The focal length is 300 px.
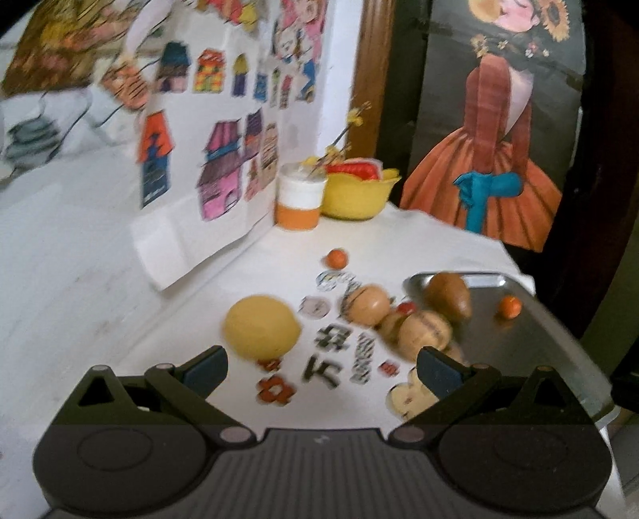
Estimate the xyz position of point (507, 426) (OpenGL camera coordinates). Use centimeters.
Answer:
(4.4, -3.6, -5.4)

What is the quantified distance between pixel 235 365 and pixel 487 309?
32.8 centimetres

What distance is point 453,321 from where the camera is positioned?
0.33 metres

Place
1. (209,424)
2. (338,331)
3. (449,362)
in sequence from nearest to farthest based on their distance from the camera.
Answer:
1. (209,424)
2. (449,362)
3. (338,331)

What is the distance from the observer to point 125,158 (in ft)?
0.58

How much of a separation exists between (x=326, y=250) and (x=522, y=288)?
1.067ft

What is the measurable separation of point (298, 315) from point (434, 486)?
0.911 feet

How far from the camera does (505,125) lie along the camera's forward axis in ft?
2.41

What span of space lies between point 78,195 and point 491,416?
0.24m

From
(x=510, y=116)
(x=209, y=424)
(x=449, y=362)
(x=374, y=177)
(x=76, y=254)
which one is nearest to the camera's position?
(x=209, y=424)

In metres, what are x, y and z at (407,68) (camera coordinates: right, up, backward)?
(0.261, 0.646, -0.718)

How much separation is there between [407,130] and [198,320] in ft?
2.74

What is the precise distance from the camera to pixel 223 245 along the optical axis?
344 millimetres

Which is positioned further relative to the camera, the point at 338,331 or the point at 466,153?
the point at 466,153

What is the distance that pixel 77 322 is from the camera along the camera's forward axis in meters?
0.16

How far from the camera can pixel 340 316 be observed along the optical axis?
1.061 ft

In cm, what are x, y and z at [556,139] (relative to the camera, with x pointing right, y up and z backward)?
(80.6, 47.6, -69.9)

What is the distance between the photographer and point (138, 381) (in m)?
0.08

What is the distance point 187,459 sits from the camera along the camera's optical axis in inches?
1.86

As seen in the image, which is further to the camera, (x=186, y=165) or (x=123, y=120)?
(x=186, y=165)

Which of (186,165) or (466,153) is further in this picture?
(466,153)

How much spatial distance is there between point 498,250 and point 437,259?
0.736 ft

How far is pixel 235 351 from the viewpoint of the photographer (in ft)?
0.83
